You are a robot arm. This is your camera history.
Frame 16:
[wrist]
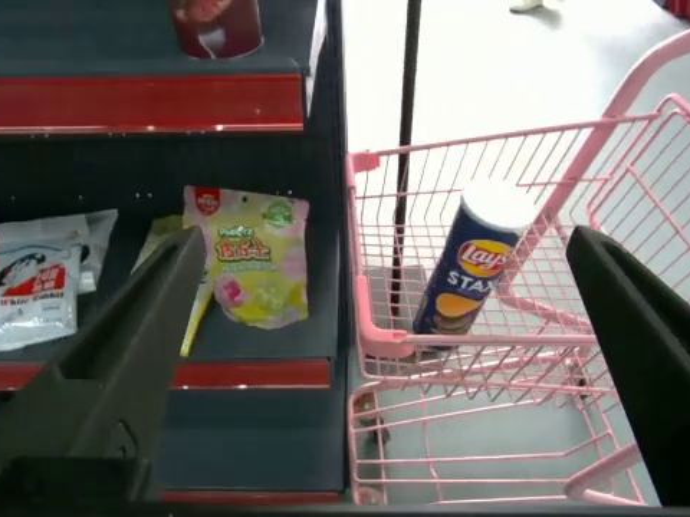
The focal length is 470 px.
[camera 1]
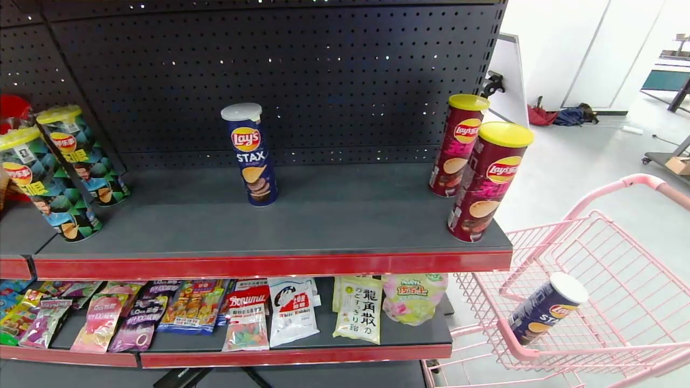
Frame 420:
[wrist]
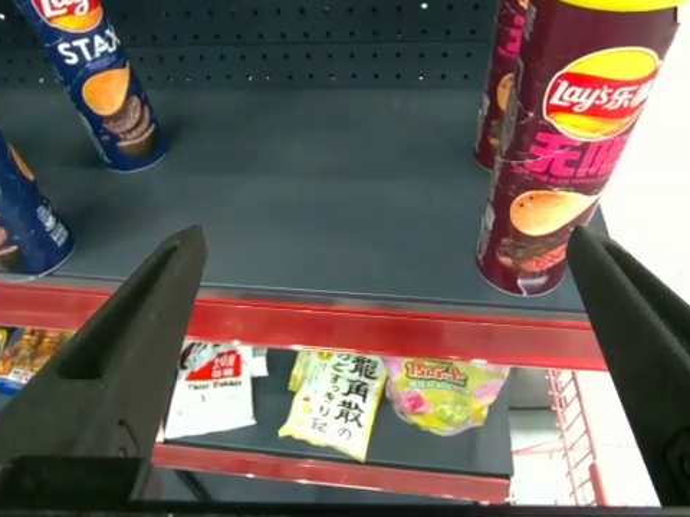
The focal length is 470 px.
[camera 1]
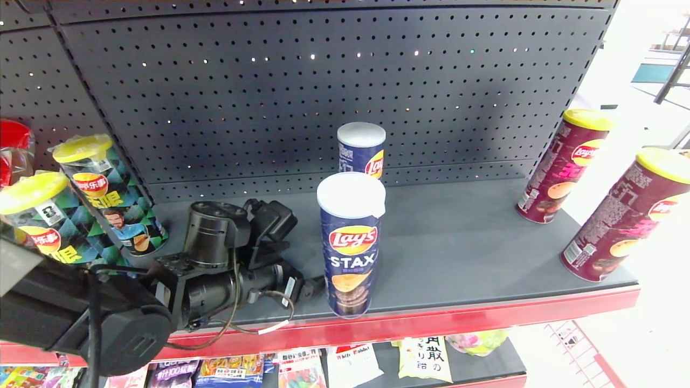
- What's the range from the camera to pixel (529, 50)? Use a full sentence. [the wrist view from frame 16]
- The distance between the camera and pixel (529, 50) comes out to 2.475 m.
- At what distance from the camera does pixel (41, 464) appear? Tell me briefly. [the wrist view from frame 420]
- The depth of pixel (41, 464) is 0.062 m.
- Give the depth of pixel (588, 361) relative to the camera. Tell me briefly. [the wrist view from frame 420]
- The z-distance from the camera to pixel (588, 361) is 0.334 m.
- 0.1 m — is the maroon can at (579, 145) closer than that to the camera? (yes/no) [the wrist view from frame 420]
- no
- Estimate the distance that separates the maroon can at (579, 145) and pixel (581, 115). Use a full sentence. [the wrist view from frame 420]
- The Euclidean distance from the maroon can at (579, 145) to pixel (581, 115) measures 0.017 m.
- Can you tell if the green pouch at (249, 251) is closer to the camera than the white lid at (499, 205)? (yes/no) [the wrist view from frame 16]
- no
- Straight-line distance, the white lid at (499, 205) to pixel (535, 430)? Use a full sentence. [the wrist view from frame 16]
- A string stretched from the white lid at (499, 205) to pixel (535, 430) would measure 0.896 m.
